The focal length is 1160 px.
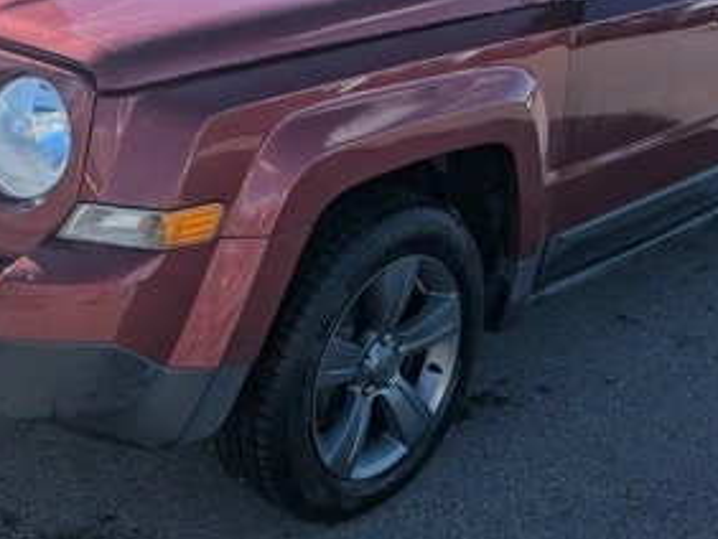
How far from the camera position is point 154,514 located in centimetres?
301

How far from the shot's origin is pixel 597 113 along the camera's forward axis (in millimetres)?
3332

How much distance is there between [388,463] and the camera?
3.10 m

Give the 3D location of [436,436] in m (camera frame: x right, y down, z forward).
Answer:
(0.21, 0.46, 3.24)

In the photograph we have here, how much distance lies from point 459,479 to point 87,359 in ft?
4.59

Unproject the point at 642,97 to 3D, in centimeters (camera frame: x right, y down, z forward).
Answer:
(87, -53, 352)

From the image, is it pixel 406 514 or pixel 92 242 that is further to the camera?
pixel 406 514

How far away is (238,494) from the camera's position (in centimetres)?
314

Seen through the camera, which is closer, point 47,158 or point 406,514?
point 47,158

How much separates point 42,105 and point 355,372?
1.06 m

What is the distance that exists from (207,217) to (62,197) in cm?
28

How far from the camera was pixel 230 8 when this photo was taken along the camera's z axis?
2437mm

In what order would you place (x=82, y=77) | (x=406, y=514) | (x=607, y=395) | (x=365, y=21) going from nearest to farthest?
(x=82, y=77) → (x=365, y=21) → (x=406, y=514) → (x=607, y=395)

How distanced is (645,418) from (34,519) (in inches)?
75.1

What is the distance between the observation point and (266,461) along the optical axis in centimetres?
275

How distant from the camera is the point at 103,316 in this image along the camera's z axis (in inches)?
87.9

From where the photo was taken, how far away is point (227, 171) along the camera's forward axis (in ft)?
7.50

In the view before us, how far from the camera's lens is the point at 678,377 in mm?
4029

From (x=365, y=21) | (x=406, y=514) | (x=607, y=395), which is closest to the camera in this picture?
(x=365, y=21)

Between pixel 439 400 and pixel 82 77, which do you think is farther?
pixel 439 400

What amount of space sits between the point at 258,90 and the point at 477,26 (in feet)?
2.42

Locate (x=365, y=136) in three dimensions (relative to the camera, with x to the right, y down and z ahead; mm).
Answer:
(14, -296, 2537)

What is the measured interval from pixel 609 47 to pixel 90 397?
5.93 feet
